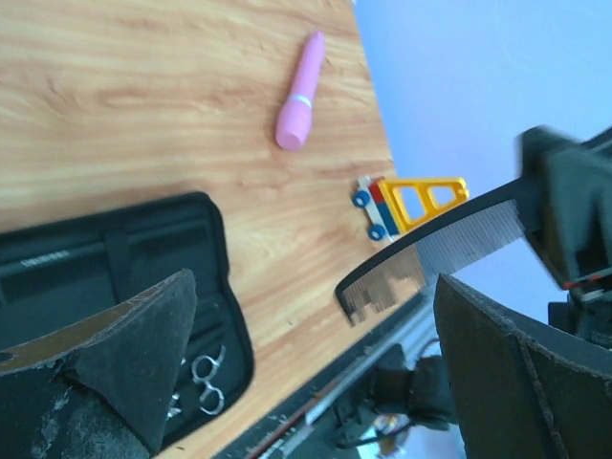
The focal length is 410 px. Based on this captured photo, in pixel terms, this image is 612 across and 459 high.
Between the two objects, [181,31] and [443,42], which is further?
[443,42]

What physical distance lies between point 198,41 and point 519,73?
1.714ft

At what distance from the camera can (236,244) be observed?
0.477 meters

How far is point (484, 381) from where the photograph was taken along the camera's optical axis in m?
0.103

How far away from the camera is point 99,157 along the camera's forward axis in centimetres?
37.5

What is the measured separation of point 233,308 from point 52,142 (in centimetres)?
22.8

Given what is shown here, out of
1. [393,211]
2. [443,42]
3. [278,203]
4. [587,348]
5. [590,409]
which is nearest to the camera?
[590,409]

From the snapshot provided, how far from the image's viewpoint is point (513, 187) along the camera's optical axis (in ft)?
0.716

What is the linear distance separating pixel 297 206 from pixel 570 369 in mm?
509

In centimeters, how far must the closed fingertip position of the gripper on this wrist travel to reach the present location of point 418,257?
10.6

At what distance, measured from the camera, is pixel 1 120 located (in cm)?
32.2

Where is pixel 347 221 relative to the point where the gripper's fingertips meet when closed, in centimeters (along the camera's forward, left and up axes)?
(50.7, -6.4, 3.2)

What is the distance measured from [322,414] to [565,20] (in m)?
0.690

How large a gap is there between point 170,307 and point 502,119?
731 mm

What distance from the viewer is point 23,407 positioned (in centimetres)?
6.1

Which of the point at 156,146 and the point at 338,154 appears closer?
the point at 156,146

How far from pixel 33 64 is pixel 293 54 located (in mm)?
368

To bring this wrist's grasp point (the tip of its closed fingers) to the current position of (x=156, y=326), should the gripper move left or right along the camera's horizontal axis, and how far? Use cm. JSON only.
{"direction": "left", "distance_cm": 4.3}

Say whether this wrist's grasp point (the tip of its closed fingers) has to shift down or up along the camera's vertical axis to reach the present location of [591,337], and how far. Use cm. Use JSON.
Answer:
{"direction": "down", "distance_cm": 6.0}

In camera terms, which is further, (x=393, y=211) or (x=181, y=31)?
(x=393, y=211)

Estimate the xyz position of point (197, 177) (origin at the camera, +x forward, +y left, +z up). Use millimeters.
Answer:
(452, 117, 56)

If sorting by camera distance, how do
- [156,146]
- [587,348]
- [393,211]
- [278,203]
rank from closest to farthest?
1. [587,348]
2. [156,146]
3. [278,203]
4. [393,211]

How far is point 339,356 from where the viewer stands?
58.2 centimetres

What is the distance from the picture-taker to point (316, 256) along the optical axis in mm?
581

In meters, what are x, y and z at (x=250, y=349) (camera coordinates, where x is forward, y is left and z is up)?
(0.443, 0.060, -0.128)

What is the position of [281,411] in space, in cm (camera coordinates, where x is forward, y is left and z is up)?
(48.2, 2.8, -21.3)

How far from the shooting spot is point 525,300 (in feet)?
2.480
